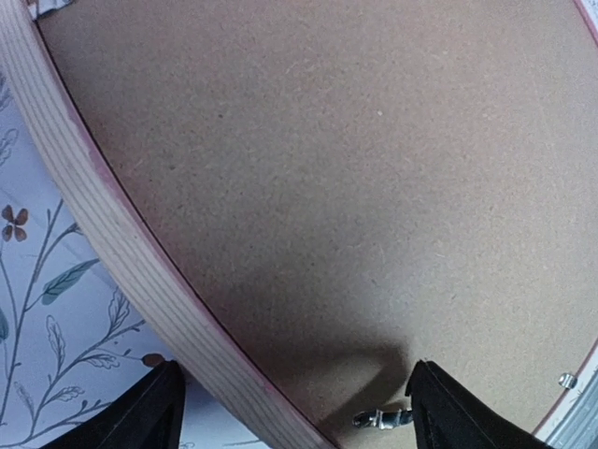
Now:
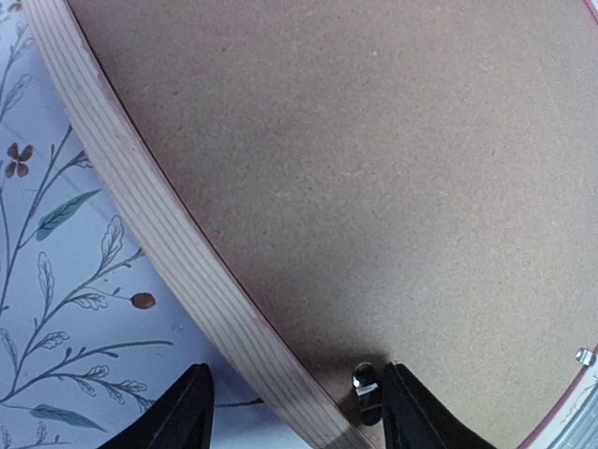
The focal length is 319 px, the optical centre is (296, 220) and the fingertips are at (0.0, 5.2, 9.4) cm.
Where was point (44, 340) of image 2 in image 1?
[59, 393]
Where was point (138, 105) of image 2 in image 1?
[133, 180]
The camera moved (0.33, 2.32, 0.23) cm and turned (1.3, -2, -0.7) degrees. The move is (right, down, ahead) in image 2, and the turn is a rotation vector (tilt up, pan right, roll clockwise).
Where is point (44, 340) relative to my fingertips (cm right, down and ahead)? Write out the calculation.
Same point in image 1: (59, 393)
Lens distortion: too large to triangulate
Depth by eye ≈ 8.4 cm
Right of the camera ≈ -9.0 cm
Down from the camera ≈ 4.3 cm
Offset = (right, down, depth) - fingertips = (-9.0, 4.3, 8.4) - (0.0, 5.2, 9.4) = (-9.0, -0.9, -1.0) cm
Between the fingers? no
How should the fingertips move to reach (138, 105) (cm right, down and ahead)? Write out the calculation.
Same point in image 1: (133, 180)
Lens distortion: too large to triangulate
Depth by eye ≈ 8.2 cm
Right of the camera ≈ -4.6 cm
Down from the camera ≈ -3.4 cm
Offset = (right, down, depth) - fingertips = (-4.6, -3.4, 8.2) - (0.0, 5.2, 9.4) = (-4.6, -8.6, -1.2) cm
Between the fingers? no
